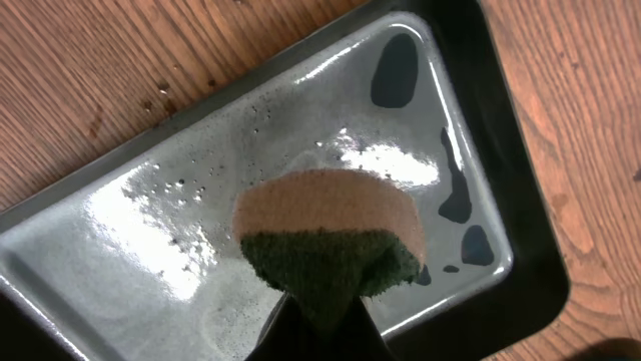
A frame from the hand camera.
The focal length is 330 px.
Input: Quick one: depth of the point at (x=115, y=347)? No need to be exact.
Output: Looks like 19 cm.
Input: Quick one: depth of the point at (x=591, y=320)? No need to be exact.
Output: Looks like 23 cm.
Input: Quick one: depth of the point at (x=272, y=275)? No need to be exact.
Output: Looks like 8 cm.
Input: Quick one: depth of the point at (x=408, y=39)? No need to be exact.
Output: Looks like 15 cm.
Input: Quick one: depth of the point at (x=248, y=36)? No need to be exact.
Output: Looks like 15 cm.
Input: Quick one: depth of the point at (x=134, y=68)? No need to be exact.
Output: Looks like 15 cm.
